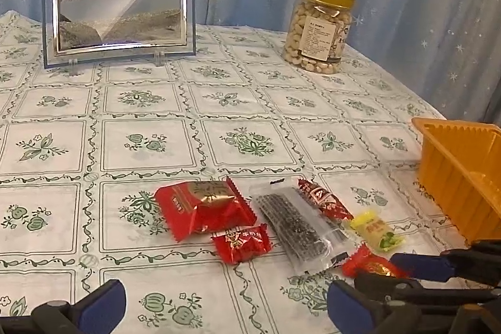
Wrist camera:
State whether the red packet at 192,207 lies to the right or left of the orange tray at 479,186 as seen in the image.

left

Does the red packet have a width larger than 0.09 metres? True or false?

False

